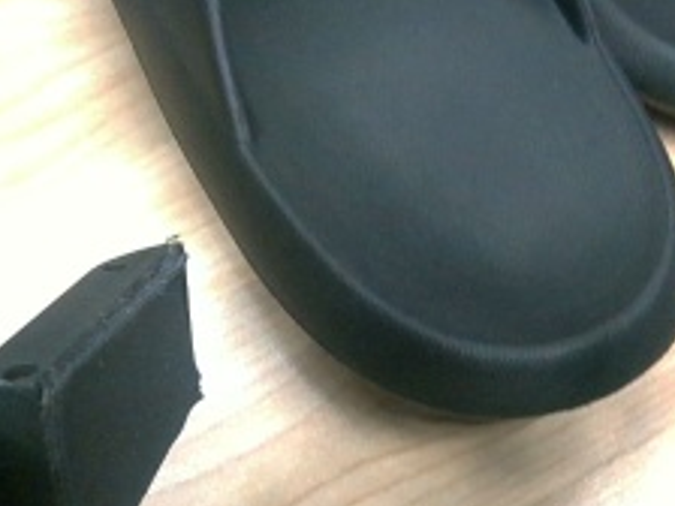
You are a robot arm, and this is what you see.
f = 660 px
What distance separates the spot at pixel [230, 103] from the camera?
Depth: 129 mm.
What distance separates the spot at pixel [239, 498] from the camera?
I'd estimate 121 mm.
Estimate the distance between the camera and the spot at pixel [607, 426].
126 mm from the camera.
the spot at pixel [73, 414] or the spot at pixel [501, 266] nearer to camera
The spot at pixel [73, 414] is closer.
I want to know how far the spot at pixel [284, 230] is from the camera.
123 mm, roughly.
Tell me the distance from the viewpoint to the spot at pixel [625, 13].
The camera is 163 mm from the spot at pixel [625, 13].
